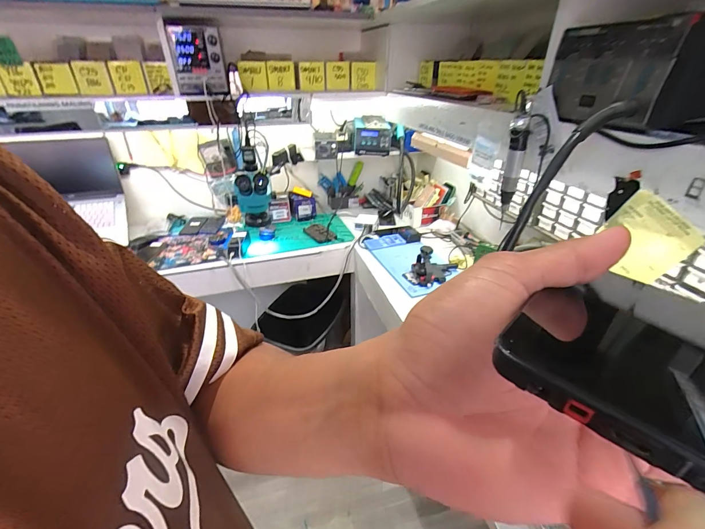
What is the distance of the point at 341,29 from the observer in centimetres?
123.3

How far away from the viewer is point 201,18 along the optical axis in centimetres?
90.0

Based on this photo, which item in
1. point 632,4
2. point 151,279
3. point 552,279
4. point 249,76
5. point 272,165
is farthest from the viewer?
point 272,165

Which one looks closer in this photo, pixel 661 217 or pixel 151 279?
pixel 151 279

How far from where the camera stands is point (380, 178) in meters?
1.711

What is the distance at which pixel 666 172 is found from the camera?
1.420 ft

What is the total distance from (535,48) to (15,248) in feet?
3.366

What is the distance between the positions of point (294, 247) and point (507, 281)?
1.227 metres

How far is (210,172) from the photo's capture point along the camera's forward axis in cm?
140.6

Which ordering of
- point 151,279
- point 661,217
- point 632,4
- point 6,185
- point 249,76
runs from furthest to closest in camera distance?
point 249,76, point 632,4, point 661,217, point 151,279, point 6,185

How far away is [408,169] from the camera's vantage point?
1.472m

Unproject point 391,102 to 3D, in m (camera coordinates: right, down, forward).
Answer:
(0.144, -0.596, 1.248)

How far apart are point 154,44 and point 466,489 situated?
1409mm

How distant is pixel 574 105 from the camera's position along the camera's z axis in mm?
527

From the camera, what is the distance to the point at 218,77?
1.000 m

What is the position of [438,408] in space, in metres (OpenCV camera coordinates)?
(0.032, 0.053, 0.125)

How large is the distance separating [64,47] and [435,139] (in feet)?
3.802

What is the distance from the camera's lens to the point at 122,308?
0.198 metres

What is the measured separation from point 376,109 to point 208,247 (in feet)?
2.783

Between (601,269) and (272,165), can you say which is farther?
(272,165)

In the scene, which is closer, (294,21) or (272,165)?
(294,21)

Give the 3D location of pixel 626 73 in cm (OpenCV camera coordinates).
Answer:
(36.6, -25.5, 45.3)

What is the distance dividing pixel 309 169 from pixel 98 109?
1580mm
